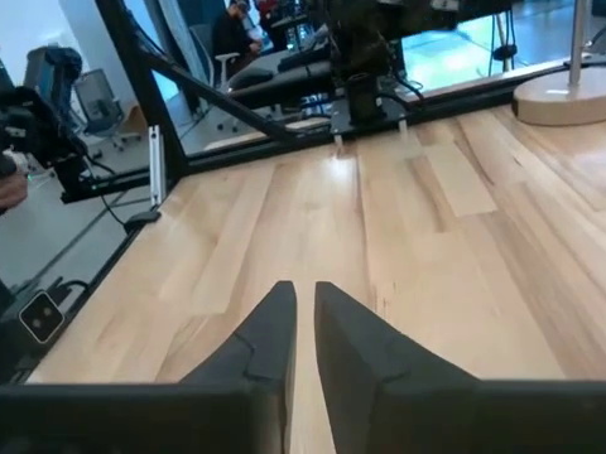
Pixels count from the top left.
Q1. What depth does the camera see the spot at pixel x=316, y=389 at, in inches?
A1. 11.5 in

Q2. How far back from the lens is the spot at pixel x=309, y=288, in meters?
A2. 0.394 m

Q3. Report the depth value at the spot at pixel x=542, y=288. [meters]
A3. 0.327 m

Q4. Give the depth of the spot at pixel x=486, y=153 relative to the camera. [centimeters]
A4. 54.2 cm

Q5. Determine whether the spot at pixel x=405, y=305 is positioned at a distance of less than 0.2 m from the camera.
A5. no

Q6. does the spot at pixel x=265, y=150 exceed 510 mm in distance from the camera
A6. yes

